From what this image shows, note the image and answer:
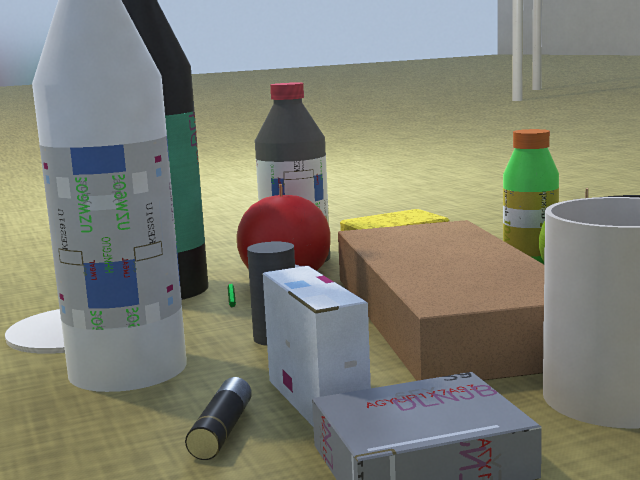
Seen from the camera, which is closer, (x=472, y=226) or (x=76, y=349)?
(x=76, y=349)

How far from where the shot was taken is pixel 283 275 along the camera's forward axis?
509mm

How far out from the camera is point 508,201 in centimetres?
73.7

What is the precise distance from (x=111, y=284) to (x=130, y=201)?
0.167 feet

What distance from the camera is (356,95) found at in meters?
2.830

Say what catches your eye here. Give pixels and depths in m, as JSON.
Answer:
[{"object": "bottle", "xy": [528, 190], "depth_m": 0.722}]

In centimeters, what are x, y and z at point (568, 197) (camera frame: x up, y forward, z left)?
(5.1, 104.6, -29.9)

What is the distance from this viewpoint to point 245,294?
71.8 centimetres

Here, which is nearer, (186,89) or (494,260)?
(494,260)

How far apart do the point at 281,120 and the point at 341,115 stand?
4.704 ft

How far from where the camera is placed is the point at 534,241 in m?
0.731

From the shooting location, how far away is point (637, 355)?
0.442 meters

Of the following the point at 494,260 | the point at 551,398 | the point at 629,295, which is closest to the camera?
the point at 629,295

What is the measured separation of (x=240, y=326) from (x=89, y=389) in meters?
0.136

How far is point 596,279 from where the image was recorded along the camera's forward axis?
440 millimetres

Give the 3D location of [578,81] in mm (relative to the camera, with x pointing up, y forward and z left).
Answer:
(542, 2977, -884)

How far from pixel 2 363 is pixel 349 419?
0.287m

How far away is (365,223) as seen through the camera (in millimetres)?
822
